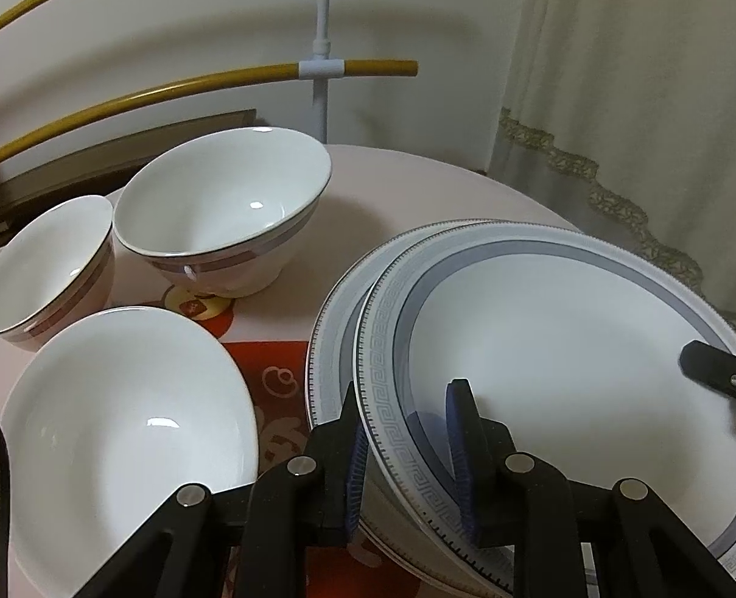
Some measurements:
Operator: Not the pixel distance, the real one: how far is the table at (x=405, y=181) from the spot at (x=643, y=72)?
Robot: approx. 82.5 cm
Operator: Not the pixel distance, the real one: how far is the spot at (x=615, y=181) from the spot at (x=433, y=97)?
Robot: approx. 86.2 cm
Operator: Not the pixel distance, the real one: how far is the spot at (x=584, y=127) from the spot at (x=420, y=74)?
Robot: approx. 71.2 cm
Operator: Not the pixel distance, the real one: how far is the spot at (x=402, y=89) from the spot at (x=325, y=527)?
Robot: approx. 156.2 cm
